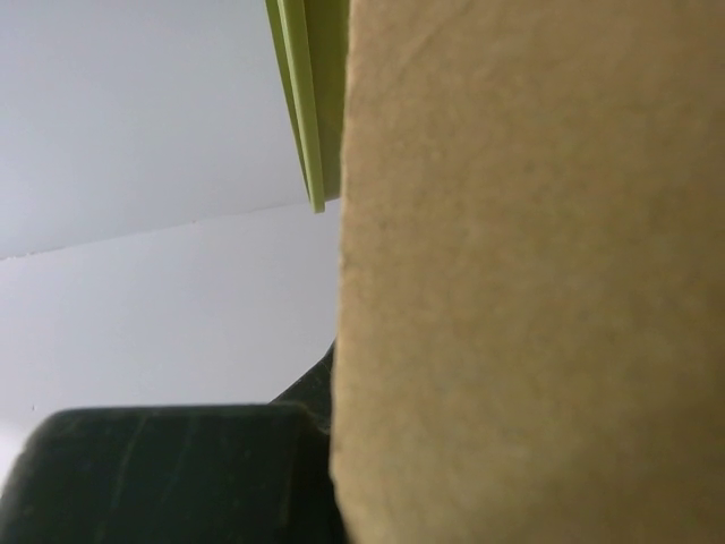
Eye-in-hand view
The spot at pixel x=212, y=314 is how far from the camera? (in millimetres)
801 mm
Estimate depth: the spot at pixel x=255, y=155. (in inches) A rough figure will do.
28 in
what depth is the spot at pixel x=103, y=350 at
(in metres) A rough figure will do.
0.77 m
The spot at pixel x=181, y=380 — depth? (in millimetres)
760 mm
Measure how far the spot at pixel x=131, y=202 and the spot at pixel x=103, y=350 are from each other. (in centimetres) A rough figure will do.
26 cm
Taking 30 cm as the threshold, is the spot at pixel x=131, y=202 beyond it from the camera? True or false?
True
